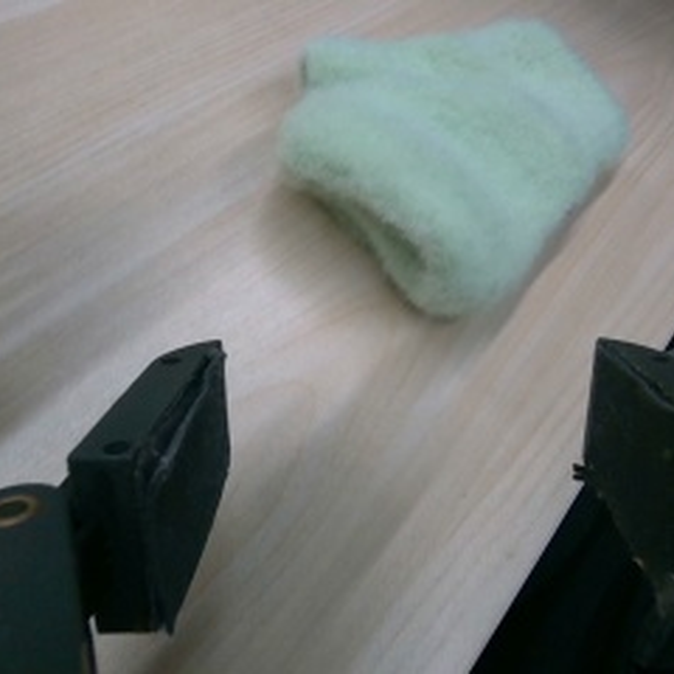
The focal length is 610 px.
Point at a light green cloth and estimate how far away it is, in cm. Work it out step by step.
Position in the image: (456, 133)
Edges: (357, 39), (547, 234)
Size in pixels = sqrt((547 - 357)^2 + (234 - 39)^2) = 272 px
Real size: about 7.3 cm
Depth = focal length * real size / size in pixels = 610 * 7.3 / 272 = 16.4 cm
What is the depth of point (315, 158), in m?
0.138
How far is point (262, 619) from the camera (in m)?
0.113
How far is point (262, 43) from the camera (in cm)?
18.4
